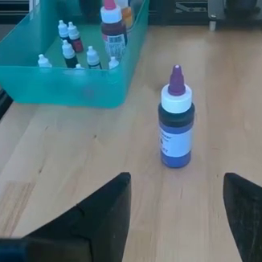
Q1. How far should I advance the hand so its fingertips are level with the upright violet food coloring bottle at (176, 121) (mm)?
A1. 139 millimeters

